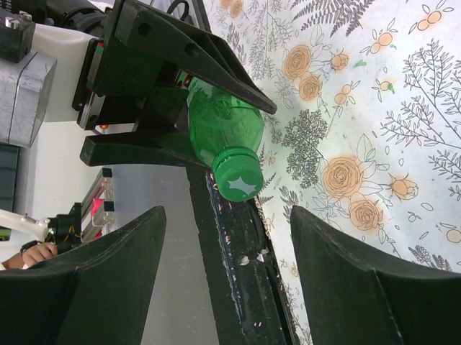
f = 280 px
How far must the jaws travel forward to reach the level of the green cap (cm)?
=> 3.3 centimeters
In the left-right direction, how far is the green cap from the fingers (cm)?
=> right 0.4 centimeters
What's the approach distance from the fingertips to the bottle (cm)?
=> 7.3 centimeters
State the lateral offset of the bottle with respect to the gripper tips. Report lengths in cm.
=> left 0.2 centimeters
